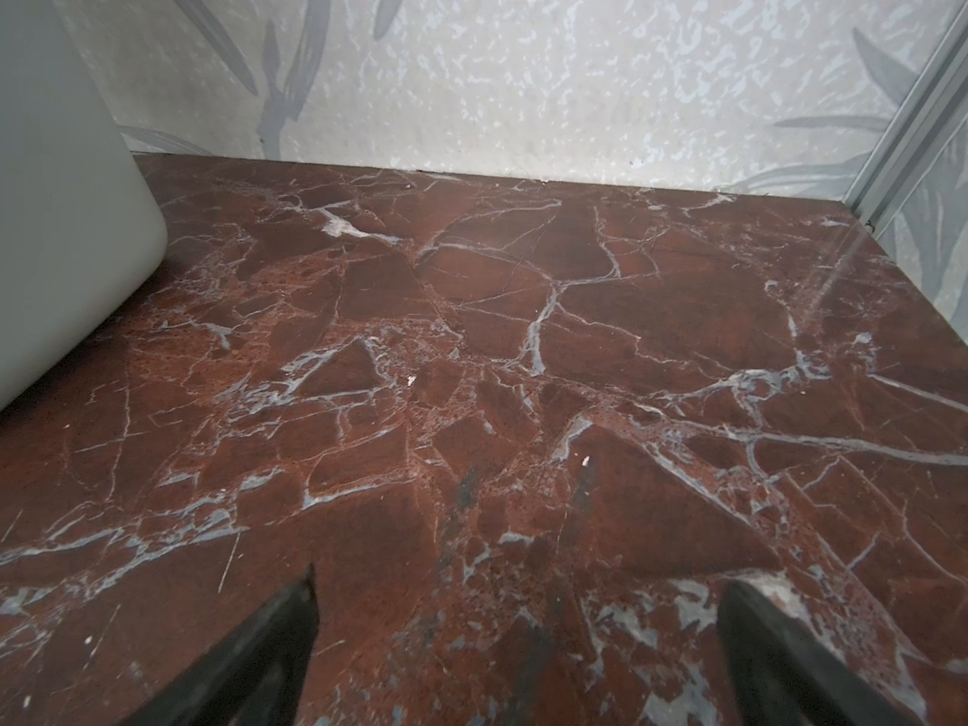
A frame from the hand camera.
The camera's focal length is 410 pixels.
| finger-to-bin at (28, 219) gap | 27.0 cm |
